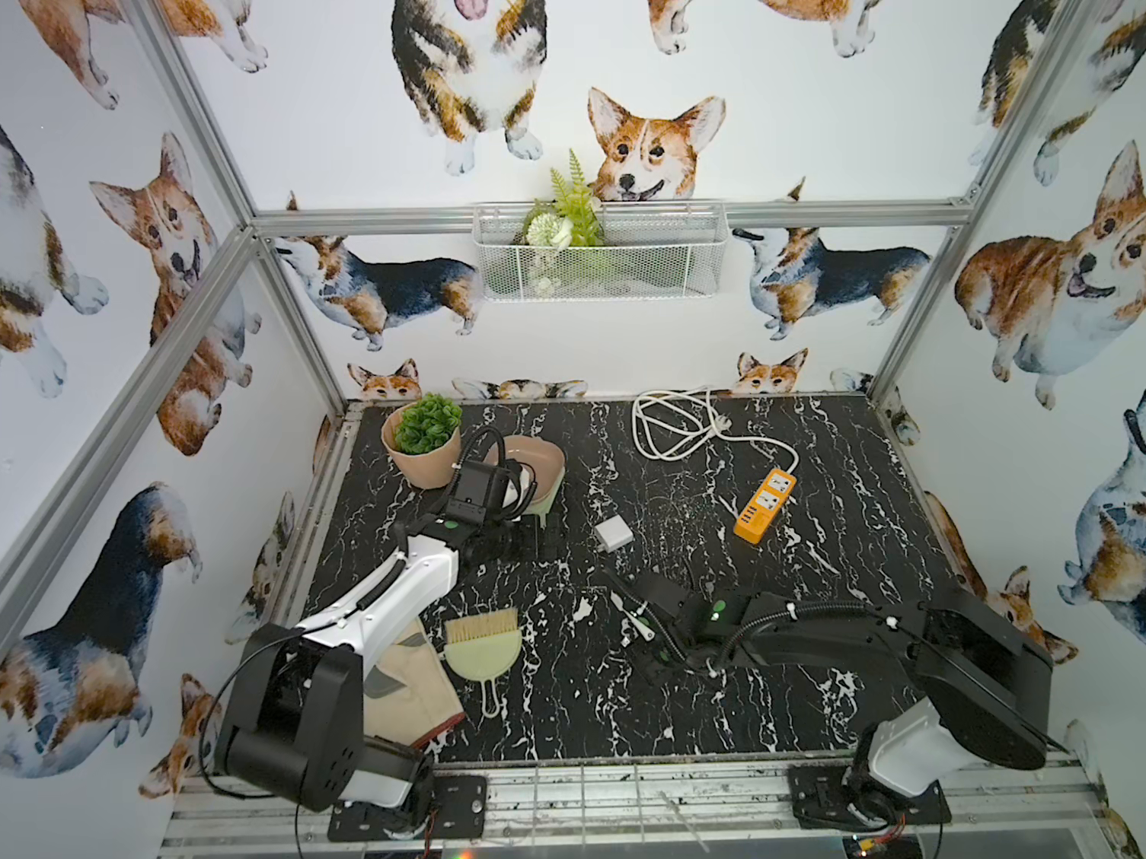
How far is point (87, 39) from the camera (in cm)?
65.1
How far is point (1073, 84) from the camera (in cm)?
77.6
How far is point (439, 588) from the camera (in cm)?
60.2
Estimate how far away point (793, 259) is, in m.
1.040
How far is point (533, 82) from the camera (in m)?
0.813
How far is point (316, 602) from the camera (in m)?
0.951
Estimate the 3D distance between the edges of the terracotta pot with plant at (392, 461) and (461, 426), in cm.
13.4
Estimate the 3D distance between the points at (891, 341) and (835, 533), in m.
0.443
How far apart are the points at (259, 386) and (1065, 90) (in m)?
1.277
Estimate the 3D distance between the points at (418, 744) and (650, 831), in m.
0.338
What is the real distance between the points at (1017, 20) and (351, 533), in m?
1.278
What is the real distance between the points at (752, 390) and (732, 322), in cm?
20.6
